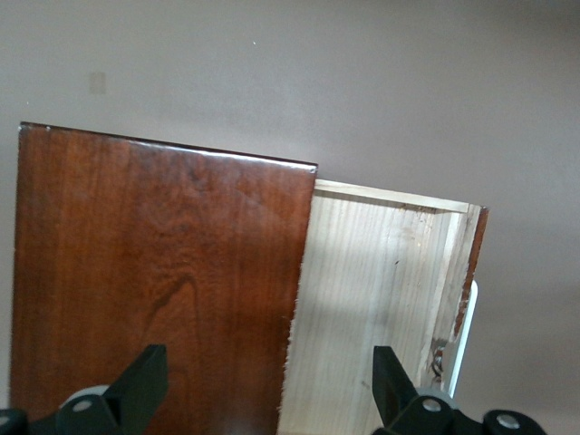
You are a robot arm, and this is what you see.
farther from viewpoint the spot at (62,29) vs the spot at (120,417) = the spot at (62,29)
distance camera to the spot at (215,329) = 12.6 in
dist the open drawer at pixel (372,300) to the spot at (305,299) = 3.1 in
